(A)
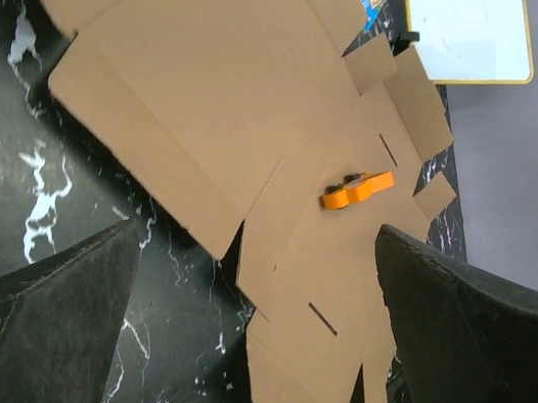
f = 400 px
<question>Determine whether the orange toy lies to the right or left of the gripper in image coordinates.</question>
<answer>right</answer>
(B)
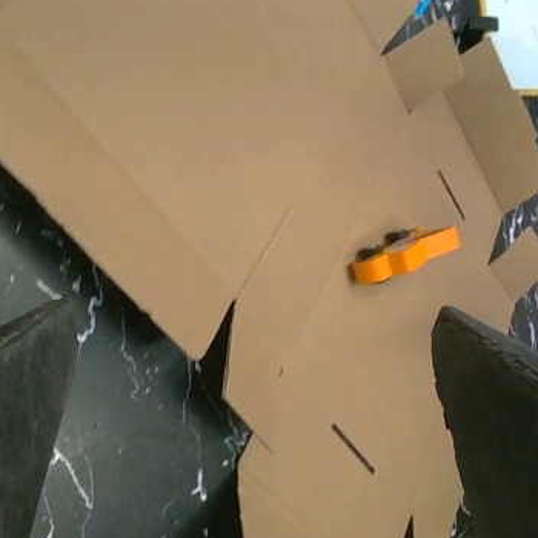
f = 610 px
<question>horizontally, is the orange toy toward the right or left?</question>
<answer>right</answer>
